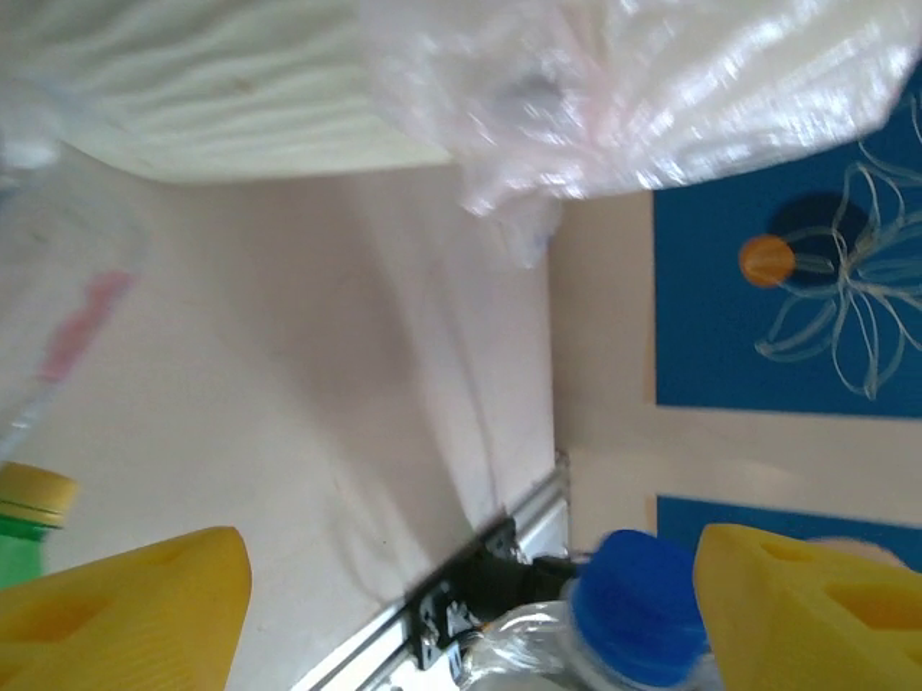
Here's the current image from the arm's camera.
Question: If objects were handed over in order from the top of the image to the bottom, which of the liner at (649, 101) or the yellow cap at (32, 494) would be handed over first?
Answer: the liner

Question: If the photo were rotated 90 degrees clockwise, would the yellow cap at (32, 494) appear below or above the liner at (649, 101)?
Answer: above

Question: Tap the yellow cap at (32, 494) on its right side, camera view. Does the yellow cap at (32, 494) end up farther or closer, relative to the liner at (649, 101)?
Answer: farther

